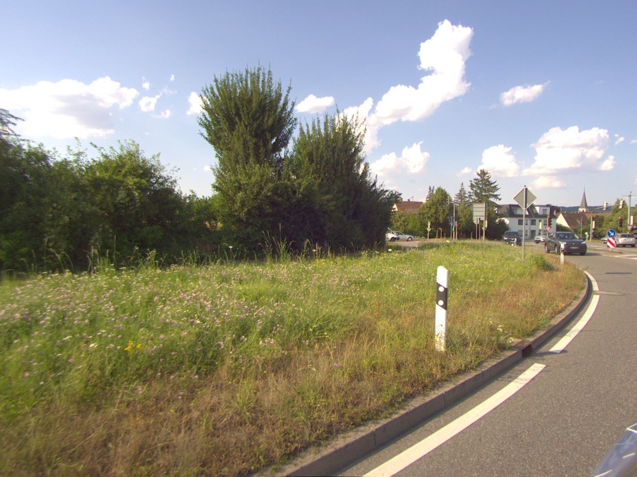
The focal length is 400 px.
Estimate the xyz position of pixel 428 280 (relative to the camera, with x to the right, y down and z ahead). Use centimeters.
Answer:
(220, 81, 790)

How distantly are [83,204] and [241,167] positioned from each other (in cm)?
754

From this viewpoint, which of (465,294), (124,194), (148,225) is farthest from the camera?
(148,225)

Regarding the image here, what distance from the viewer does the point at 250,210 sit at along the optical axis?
1599 cm

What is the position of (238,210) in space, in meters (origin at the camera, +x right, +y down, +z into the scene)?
(-3.25, -1.09, 16.06)

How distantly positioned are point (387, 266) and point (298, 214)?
8.61 meters

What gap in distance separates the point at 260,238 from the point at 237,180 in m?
2.55

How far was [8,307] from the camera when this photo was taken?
425cm

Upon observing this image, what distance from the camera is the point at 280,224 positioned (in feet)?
56.6

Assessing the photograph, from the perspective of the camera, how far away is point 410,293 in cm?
706

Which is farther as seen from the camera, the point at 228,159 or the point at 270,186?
the point at 228,159

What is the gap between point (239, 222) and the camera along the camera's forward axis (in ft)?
55.7

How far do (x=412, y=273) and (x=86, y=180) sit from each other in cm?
1032

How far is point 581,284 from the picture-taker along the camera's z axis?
10.3 m

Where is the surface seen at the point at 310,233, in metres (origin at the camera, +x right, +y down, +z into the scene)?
(-0.38, -0.21, 19.67)

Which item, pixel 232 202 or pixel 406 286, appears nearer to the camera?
pixel 406 286

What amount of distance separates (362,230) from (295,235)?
6.76 metres

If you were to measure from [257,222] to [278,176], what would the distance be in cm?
340

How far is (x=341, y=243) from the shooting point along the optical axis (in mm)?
22550

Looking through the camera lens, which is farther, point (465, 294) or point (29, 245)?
point (29, 245)

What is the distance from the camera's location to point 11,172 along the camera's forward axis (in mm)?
10563

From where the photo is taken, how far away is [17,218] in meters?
10.2

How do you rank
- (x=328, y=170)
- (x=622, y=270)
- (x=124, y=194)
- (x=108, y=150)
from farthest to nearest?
(x=328, y=170), (x=622, y=270), (x=108, y=150), (x=124, y=194)
